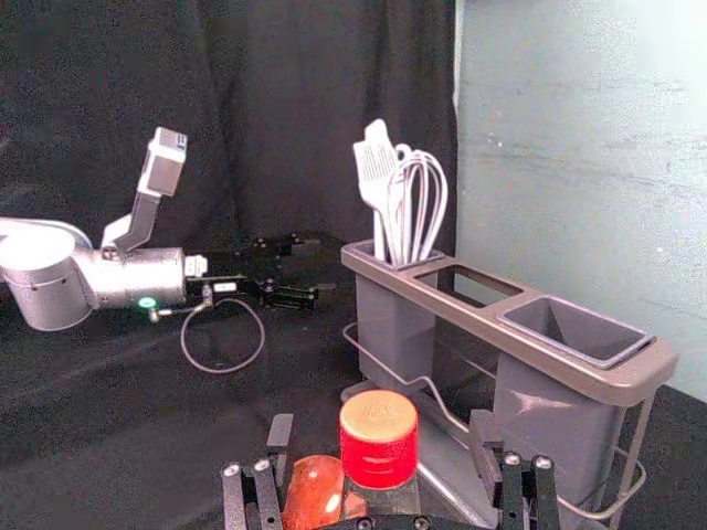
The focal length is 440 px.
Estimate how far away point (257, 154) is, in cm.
85.7
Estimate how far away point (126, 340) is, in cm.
54.2
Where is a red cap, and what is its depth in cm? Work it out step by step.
Location: (379, 419)
Opposite edges: (378, 390), (378, 488)
Span in the image = 488 - 390 = 98 px
Physical span ≈ 3.5 cm
Depth = focal length * physical span / span in the image = 440 * 3.5 / 98 = 15.7 cm
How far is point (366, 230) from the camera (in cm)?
100.7
